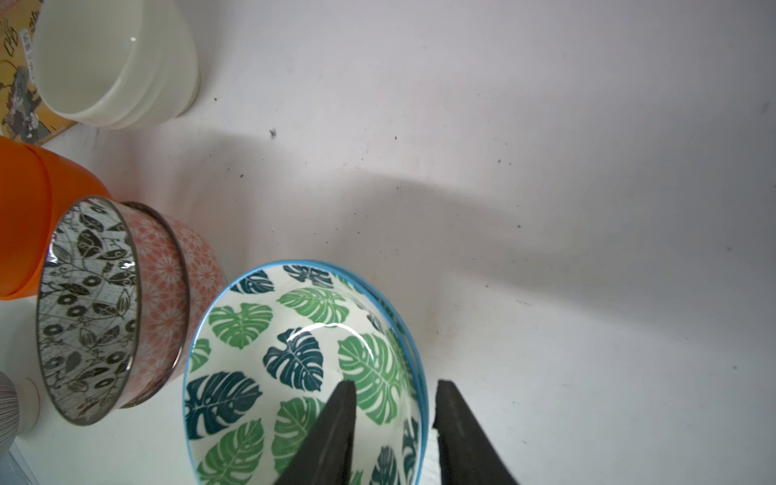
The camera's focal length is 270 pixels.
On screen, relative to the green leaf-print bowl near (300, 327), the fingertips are lower.
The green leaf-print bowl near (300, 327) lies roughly 9.1 centimeters from the fingertips.
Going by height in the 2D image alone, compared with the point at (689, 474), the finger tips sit higher.
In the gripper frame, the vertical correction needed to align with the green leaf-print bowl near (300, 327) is 3.1 centimeters down.
